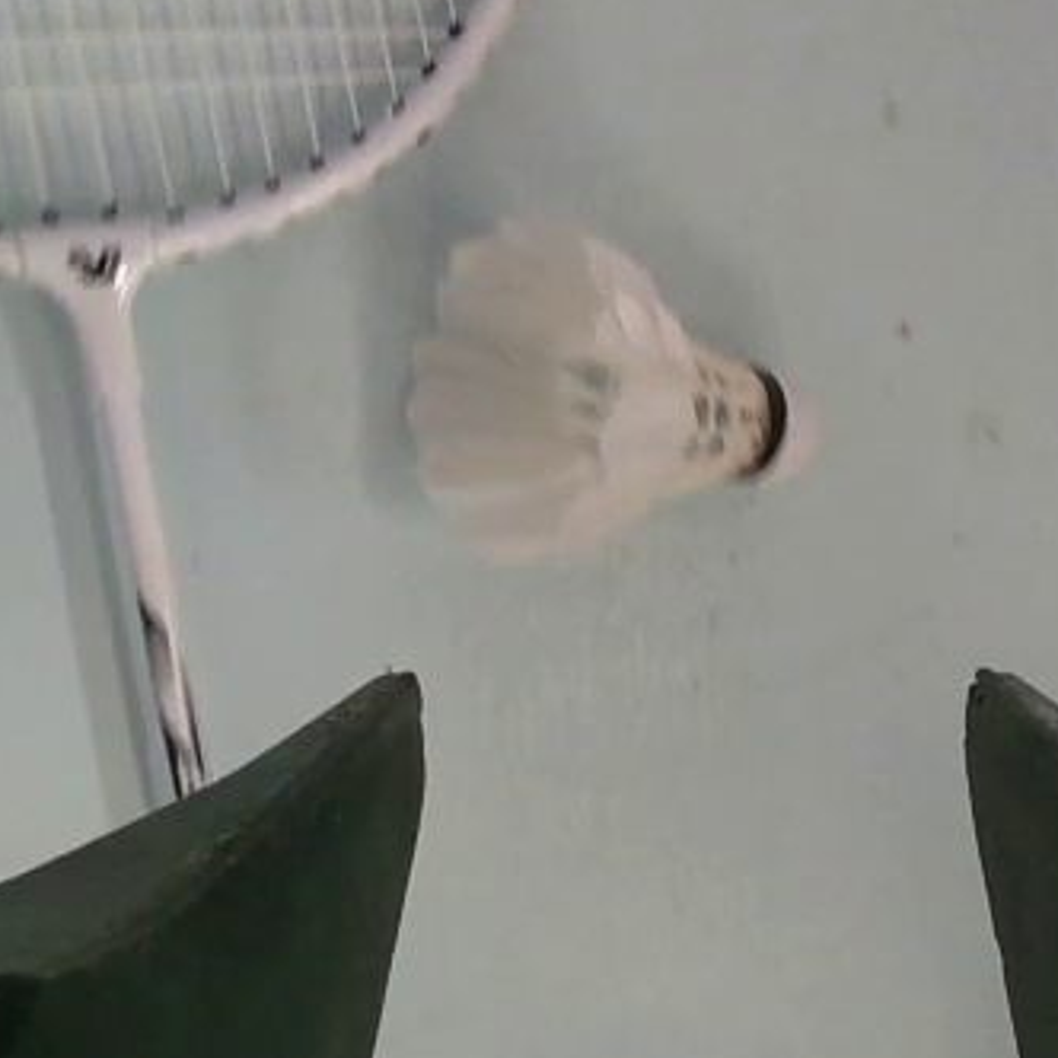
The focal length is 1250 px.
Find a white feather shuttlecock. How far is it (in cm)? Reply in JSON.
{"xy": [565, 409], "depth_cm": 22.8}
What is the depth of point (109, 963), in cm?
7.2
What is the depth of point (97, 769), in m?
0.239
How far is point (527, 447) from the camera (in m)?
0.239
